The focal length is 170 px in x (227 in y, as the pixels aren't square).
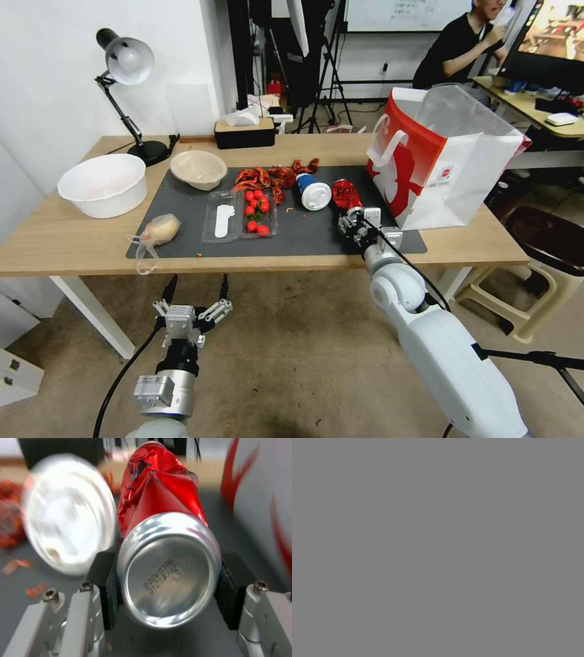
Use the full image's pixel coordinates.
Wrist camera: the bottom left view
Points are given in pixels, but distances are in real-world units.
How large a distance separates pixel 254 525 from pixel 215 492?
0.18 meters

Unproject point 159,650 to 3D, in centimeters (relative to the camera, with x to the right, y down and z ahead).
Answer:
(1.1, 6.3, 13.9)

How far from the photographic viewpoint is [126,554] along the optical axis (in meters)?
0.09

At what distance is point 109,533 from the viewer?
0.612 feet

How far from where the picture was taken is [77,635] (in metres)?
0.06

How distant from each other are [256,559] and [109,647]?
187mm

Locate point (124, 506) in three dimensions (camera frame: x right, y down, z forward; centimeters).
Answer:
(-1.8, -2.6, 14.4)

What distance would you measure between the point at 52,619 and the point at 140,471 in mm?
101

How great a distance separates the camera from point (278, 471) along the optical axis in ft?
0.51

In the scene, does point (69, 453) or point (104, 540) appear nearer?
point (104, 540)

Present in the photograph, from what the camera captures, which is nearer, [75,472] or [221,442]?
[75,472]

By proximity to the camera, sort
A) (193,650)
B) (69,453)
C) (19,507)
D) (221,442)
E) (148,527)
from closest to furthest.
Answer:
(148,527), (193,650), (19,507), (69,453), (221,442)

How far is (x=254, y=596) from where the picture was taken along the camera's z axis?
0.265ft

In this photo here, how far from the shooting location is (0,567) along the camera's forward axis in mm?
221

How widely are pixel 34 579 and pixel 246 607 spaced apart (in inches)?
8.54

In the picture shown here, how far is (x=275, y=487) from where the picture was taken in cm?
16.1

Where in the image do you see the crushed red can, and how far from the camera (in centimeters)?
[167, 571], 9.6 centimeters

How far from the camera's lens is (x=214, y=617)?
0.16m
